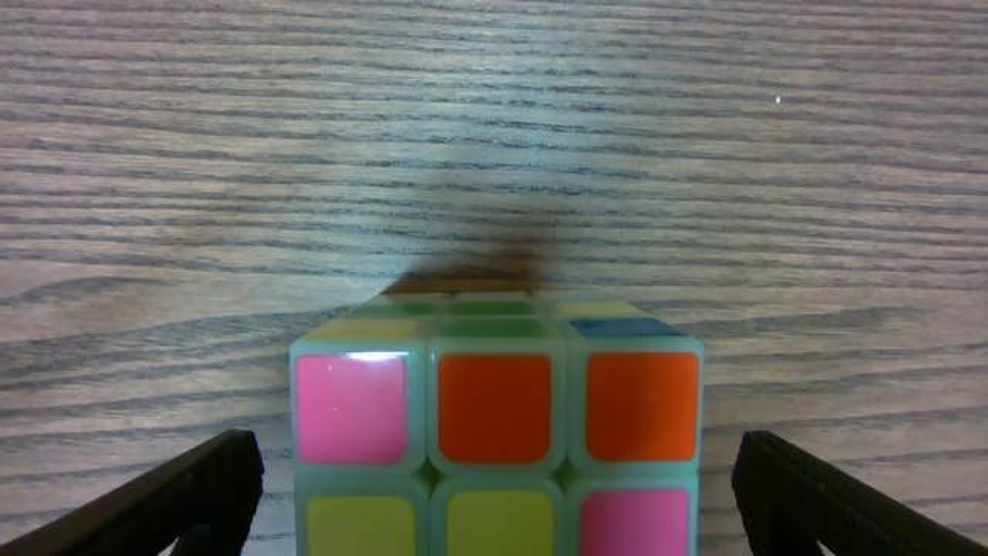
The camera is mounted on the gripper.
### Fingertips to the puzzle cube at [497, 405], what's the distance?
34mm

